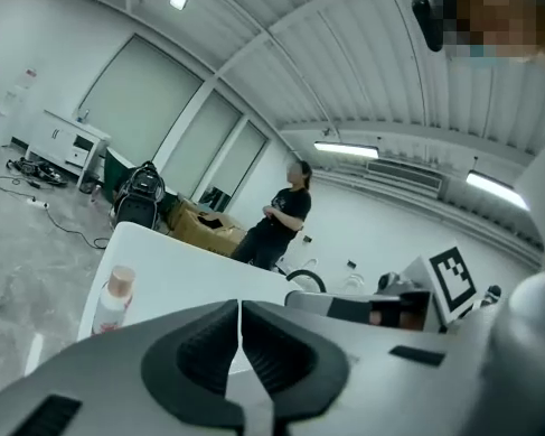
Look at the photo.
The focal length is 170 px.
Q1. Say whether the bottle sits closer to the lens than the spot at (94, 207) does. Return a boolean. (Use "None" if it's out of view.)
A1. true

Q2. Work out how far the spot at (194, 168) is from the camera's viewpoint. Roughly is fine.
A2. about 3.1 m

